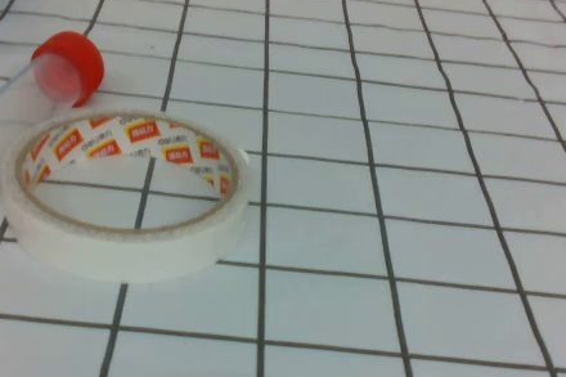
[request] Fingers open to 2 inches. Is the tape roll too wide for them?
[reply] yes
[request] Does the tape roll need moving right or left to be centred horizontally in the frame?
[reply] right
